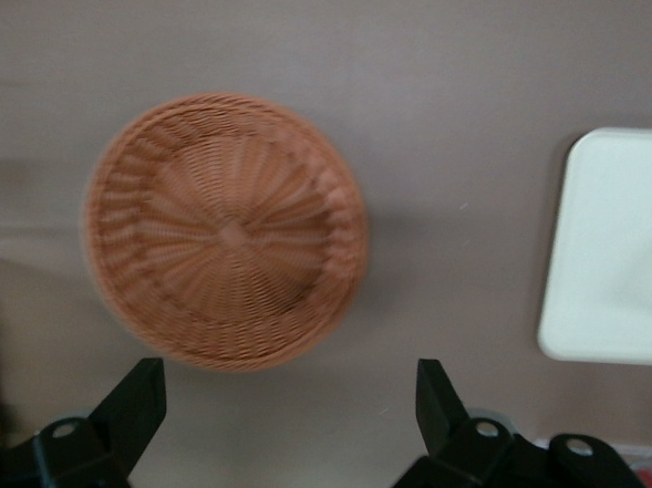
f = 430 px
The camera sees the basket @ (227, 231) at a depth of 19.0 inches.
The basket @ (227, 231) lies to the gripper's left.
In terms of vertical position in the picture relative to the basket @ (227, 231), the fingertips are further down.
